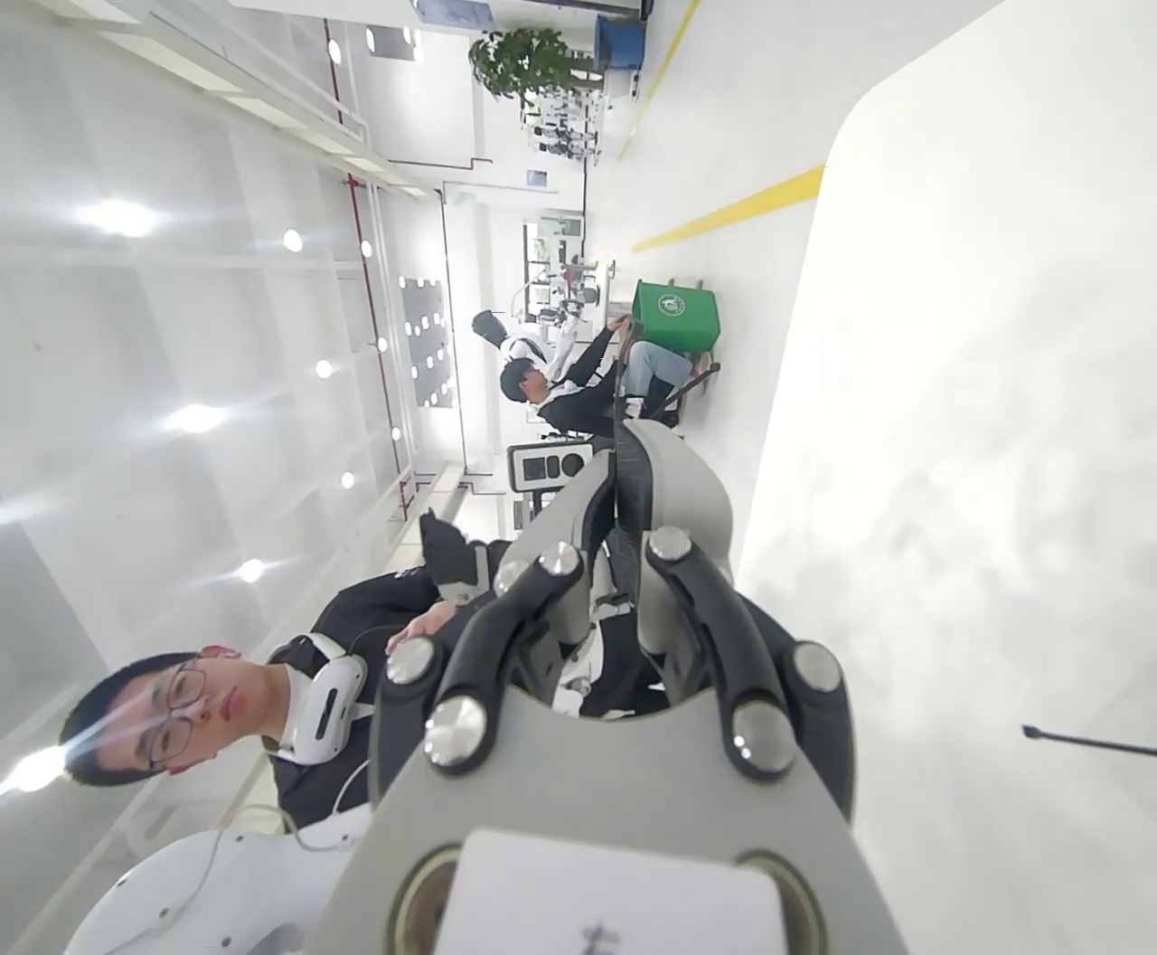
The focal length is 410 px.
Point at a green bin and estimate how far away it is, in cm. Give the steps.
Location: (681, 319)
Edge pixels: (632, 313), (718, 324)
Size in the image = sqrt((718 - 632)^2 + (324 - 313)^2) = 87 px
Real size ≈ 48.9 cm
Depth = focal length * real size / size in the image = 410 * 48.9 / 87 = 230.4 cm
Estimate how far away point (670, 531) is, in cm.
8.9
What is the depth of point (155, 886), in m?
0.322
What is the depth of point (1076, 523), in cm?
18.2
